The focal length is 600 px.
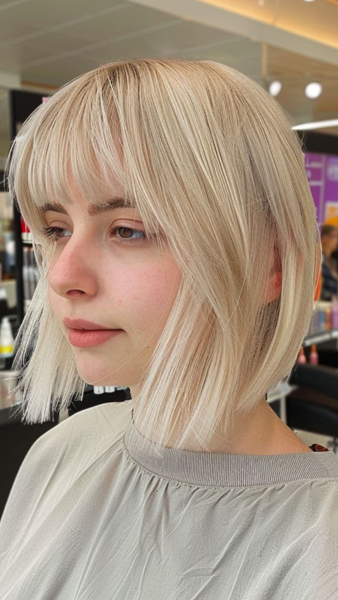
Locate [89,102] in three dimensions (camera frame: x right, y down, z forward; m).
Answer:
(-0.08, -0.21, 0.63)

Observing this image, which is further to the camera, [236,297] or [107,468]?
[107,468]

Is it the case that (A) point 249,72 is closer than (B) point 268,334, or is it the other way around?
(B) point 268,334

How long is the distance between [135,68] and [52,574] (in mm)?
623

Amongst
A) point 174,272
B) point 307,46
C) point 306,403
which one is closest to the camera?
point 174,272

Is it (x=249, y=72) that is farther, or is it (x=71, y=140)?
(x=249, y=72)

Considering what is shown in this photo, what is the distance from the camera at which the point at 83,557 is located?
0.78m

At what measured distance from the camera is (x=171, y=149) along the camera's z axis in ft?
1.93

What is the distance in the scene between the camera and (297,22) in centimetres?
372

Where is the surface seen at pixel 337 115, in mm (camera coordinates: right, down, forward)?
(1010, -1109, 3586)

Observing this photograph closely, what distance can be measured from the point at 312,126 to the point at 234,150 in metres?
3.23

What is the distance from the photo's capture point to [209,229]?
593mm

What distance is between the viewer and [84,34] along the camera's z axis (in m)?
3.66

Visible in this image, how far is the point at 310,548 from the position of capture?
23.9 inches

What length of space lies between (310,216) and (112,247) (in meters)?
0.22

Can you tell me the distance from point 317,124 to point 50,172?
3.29 metres

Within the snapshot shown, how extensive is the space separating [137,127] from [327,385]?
2611mm

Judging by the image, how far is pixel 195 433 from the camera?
68 cm

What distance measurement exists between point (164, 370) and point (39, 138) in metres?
0.29

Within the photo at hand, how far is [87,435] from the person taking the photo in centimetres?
95

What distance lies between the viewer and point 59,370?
878 mm

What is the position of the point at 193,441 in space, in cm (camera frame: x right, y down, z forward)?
(3, 17, 74)

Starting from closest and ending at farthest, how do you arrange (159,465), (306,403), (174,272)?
(174,272) < (159,465) < (306,403)
